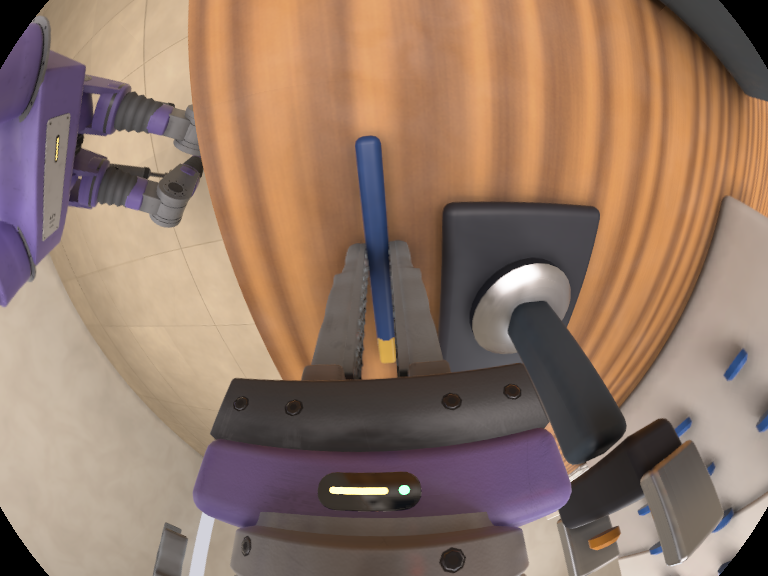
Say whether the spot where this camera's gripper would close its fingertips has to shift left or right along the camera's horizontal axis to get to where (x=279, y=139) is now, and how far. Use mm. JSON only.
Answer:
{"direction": "left", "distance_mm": 55}

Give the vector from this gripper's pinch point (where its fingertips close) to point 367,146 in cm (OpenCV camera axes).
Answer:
(-0.5, -5.1, -4.4)

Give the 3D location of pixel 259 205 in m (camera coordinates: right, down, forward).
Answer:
(-0.077, -0.051, 0.146)

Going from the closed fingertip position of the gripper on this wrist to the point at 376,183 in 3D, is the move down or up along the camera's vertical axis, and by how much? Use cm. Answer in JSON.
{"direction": "up", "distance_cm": 3.4}

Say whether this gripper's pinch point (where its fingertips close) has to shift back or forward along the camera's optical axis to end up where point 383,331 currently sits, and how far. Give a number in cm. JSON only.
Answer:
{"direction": "forward", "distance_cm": 2.2}

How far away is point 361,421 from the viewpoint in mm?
53

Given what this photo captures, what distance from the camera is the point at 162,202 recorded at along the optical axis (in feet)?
1.481

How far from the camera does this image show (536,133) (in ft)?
0.404

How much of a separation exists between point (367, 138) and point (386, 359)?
0.157 metres

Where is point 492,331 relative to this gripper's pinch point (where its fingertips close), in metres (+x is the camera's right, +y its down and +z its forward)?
(0.076, 0.051, 0.001)

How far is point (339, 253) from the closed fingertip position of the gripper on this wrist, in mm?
25

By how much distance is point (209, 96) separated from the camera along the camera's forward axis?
0.346 feet

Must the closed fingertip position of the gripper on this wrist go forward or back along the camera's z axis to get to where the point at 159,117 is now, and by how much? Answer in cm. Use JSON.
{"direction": "forward", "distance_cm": 14.2}

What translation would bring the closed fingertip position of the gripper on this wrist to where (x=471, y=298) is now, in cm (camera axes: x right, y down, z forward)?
(6.1, 2.8, 0.3)

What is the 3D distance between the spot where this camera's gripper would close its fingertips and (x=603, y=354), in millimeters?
295

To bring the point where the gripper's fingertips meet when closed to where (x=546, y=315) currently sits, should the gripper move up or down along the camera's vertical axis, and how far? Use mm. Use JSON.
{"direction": "down", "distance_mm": 38}

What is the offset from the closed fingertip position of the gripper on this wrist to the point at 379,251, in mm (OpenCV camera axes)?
(1, 0, -12)

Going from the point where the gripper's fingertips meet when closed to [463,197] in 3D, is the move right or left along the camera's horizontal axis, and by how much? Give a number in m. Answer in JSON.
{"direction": "right", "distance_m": 0.051}
